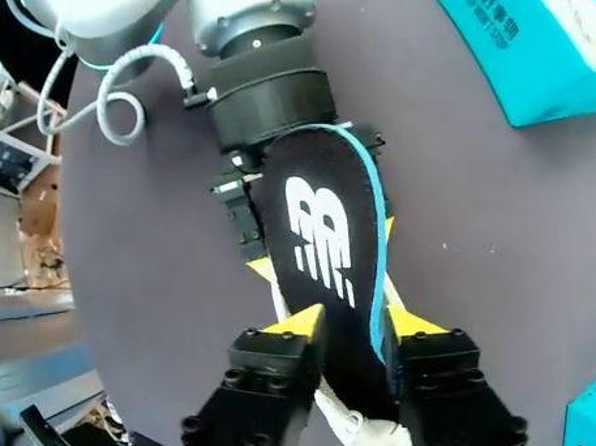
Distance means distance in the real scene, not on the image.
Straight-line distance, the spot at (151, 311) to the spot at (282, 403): 10.7 inches.
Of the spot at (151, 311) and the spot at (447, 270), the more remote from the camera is the spot at (151, 311).
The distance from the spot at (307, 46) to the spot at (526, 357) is 14.8 inches.
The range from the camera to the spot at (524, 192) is 8.8 inches.
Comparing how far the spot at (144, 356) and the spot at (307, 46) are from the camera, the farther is the spot at (144, 356).
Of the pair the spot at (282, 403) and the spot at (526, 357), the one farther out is the spot at (526, 357).
